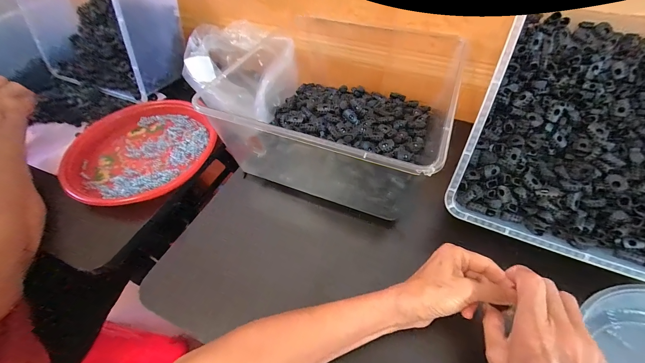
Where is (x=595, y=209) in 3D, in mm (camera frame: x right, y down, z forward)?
(308, 32, 311)

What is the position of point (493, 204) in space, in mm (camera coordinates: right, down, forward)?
(202, 27, 326)

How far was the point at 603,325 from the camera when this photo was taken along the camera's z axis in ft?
0.999

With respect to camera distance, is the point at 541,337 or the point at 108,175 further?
the point at 108,175

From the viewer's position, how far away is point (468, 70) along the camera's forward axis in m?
0.444

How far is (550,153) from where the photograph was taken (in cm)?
35.2

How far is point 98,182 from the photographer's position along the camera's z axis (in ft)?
1.493

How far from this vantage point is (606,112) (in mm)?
343

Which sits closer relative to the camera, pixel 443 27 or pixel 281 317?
pixel 281 317

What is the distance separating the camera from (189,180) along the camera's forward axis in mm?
468

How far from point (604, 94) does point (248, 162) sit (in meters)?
0.492

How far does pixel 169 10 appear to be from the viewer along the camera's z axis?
59.1 centimetres

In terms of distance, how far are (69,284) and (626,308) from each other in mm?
756

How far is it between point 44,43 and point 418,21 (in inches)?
34.71

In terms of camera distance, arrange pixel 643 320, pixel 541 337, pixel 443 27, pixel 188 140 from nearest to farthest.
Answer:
pixel 541 337, pixel 643 320, pixel 443 27, pixel 188 140

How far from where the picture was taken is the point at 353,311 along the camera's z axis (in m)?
0.271

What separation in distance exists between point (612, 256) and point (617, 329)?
0.082 meters

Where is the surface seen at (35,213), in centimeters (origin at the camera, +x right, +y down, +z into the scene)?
(-45.2, 5.0, 43.4)

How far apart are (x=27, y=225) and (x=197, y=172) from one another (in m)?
0.238

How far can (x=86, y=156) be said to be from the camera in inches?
19.60

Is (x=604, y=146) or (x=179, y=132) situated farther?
(x=179, y=132)

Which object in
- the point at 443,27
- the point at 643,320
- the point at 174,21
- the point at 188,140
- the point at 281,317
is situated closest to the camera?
the point at 281,317

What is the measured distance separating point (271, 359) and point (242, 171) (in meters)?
0.291
